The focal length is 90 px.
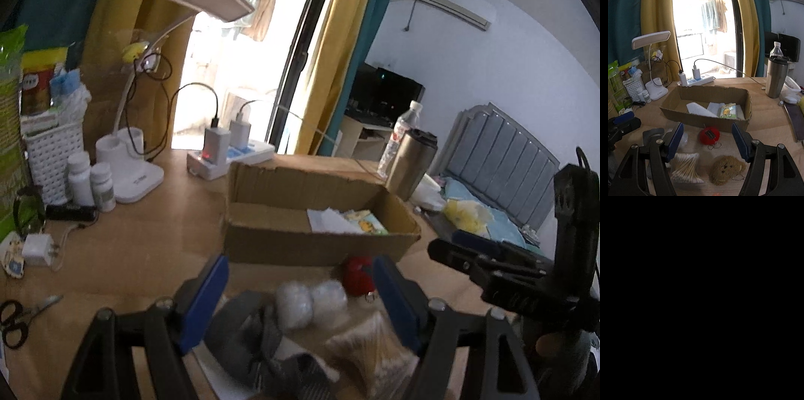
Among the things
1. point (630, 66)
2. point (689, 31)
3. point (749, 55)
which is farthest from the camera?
point (689, 31)

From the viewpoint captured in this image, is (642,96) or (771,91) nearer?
(771,91)

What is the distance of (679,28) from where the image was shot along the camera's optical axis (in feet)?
4.790

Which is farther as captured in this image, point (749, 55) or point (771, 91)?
point (749, 55)

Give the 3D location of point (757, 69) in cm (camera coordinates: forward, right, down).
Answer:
(96.8, 62.9, -34.8)

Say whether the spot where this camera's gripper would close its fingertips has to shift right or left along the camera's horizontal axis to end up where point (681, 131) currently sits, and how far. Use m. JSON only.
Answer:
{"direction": "left", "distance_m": 0.034}

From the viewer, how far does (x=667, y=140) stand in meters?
0.078

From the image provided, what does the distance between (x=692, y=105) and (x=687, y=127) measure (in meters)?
0.080

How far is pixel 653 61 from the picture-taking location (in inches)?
15.54

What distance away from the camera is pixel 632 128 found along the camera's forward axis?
10.7 cm

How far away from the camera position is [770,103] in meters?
0.302

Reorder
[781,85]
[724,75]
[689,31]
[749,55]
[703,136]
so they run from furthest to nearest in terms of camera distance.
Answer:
[724,75]
[689,31]
[749,55]
[781,85]
[703,136]

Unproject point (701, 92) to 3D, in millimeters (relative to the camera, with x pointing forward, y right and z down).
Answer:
(333, -14, -19)

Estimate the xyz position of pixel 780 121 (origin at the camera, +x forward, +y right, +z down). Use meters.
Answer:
(0.224, 0.243, 0.077)

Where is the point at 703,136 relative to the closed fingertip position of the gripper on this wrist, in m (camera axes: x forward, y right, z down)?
(0.085, -0.009, 0.058)

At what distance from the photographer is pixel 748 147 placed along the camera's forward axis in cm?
6.7

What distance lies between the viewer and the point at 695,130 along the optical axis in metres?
0.259

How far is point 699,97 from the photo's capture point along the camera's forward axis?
349mm

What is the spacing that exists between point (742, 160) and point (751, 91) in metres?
0.302

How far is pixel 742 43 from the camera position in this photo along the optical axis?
1.009 meters

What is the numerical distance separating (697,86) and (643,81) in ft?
1.211

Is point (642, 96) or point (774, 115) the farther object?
point (642, 96)

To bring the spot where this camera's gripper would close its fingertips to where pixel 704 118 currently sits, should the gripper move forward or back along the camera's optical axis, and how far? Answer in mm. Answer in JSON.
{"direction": "forward", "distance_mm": 86}

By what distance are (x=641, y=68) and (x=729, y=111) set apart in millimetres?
495

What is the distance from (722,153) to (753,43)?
995mm

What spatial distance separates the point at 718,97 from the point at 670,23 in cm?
54.2

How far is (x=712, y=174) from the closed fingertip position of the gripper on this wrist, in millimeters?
115
